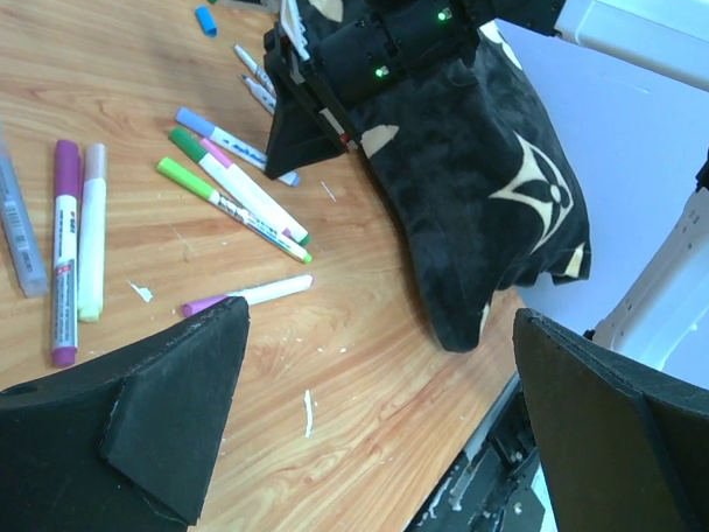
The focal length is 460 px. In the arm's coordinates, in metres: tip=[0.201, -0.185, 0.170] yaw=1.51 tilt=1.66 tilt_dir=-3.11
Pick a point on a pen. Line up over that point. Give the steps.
Pen: at (65, 153)
Going straight down, the gripper lands at: (146, 458)
Gap right in the image ≈ -0.119 m
Gap up in the image ≈ 0.141 m
Image right, in the arm's axes = (cos(yaw), sin(yaw)) = (cos(1.51), sin(1.51)) = (0.061, 0.998)
Image up, in the arm's axes = (-sin(yaw), cos(yaw)) = (-0.998, 0.061)
Move = gap right · image right + gap up · image up = -0.119 · (0.061, 0.998) + 0.141 · (-0.998, 0.061) = (-0.148, -0.110) m
Goal = tip + move = (0.201, -0.185) + (-0.148, -0.110) = (0.053, -0.295) m
Distance to move = √((-0.148)² + (-0.110)²) = 0.184 m
Lined up to begin with (within 0.02 m)? 0.184 ≥ 0.02, so no
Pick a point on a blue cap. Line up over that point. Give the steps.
Blue cap: at (188, 118)
Going straight down, the gripper lands at: (146, 458)
Gap right in the image ≈ -0.075 m, after correcting for the viewing angle (in raw pixels, the point is right of the landing spot)
Gap up in the image ≈ 0.251 m
Image right, in the arm's axes = (cos(yaw), sin(yaw)) = (cos(1.51), sin(1.51)) = (0.061, 0.998)
Image up, in the arm's axes = (-sin(yaw), cos(yaw)) = (-0.998, 0.061)
Move = gap right · image right + gap up · image up = -0.075 · (0.061, 0.998) + 0.251 · (-0.998, 0.061) = (-0.255, -0.060) m
Goal = tip + move = (0.201, -0.185) + (-0.255, -0.060) = (-0.054, -0.245) m
Distance to move = √((-0.255)² + (-0.060)²) = 0.262 m
Lined up to begin with (within 0.02 m)? 0.262 ≥ 0.02, so no
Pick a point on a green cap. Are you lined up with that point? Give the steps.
Green cap: at (167, 167)
Going straight down, the gripper lands at: (146, 458)
Gap right in the image ≈ -0.067 m, after correcting for the viewing angle (in raw pixels, the point is right of the landing spot)
Gap up in the image ≈ 0.185 m
Image right, in the arm's axes = (cos(yaw), sin(yaw)) = (cos(1.51), sin(1.51)) = (0.061, 0.998)
Image up, in the arm's axes = (-sin(yaw), cos(yaw)) = (-0.998, 0.061)
Move = gap right · image right + gap up · image up = -0.067 · (0.061, 0.998) + 0.185 · (-0.998, 0.061) = (-0.189, -0.056) m
Goal = tip + move = (0.201, -0.185) + (-0.189, -0.056) = (0.012, -0.241) m
Distance to move = √((-0.189)² + (-0.056)²) = 0.197 m
Lined up (within 0.02 m)? 0.197 ≥ 0.02, so no
